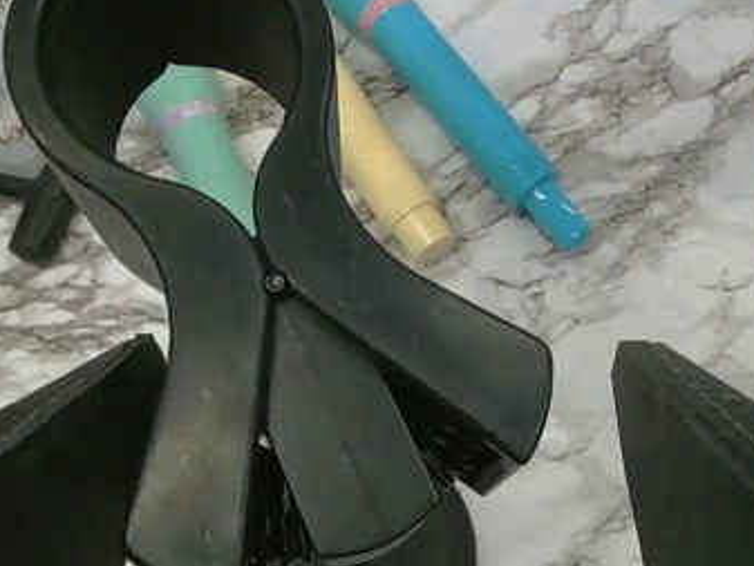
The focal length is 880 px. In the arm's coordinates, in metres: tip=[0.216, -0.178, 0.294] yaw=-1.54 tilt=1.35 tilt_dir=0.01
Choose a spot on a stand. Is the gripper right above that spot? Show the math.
Stand: at (283, 368)
Spot straight below the gripper: (395, 365)
Error right in the picture ≈ -0.014 m
Error up in the picture ≈ -0.016 m
Picture right, in the arm's axes = (cos(yaw), sin(yaw)) = (cos(-1.54), sin(-1.54)) = (0.031, -1.000)
Picture up, in the arm's axes = (-sin(yaw), cos(yaw)) = (1.000, 0.031)
Move = error right × picture right + error up × picture up = -0.014 × (0.031, -1.000) + (-0.016) × (1.000, 0.031) = (-0.016, 0.014) m
Goal = tip + move = (0.216, -0.178) + (-0.016, 0.014) = (0.200, -0.164) m
Length of the move = √((-0.016)² + 0.014²) = 0.021 m
Lined up (within 0.02 m)? 0.021 ≥ 0.02, so no
